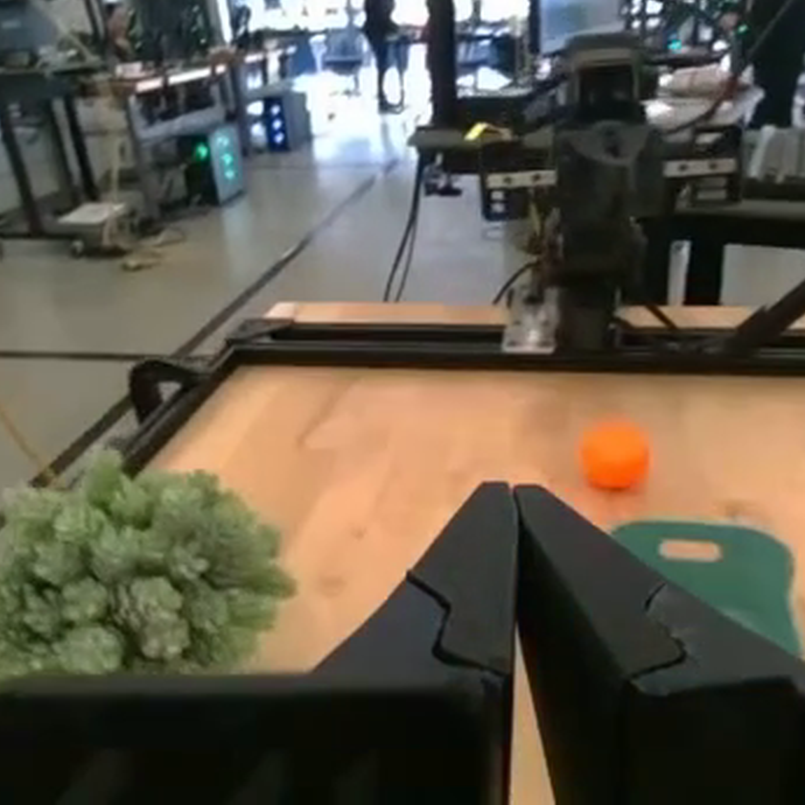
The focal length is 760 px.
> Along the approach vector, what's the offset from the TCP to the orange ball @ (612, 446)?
403 mm
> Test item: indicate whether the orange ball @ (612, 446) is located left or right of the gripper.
right
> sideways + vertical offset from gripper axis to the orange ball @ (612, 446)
106 mm to the right, then 167 mm down
